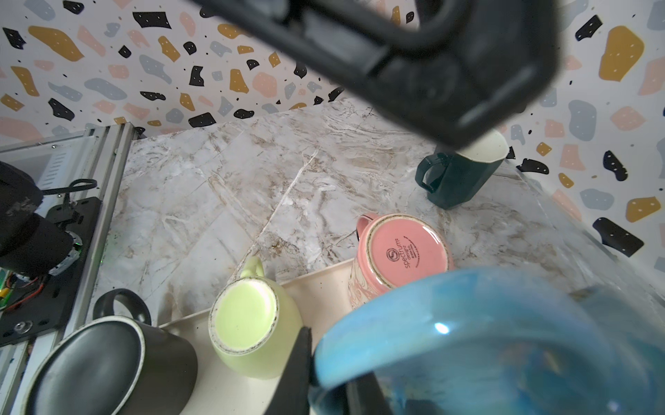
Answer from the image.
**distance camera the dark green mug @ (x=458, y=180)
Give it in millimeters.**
~324 mm

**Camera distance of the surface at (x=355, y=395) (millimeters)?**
~62 mm

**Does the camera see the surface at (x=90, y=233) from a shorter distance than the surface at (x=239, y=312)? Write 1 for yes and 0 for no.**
0

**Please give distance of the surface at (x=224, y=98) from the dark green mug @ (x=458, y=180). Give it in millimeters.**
~529 mm

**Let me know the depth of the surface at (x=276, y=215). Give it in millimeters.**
~379 mm

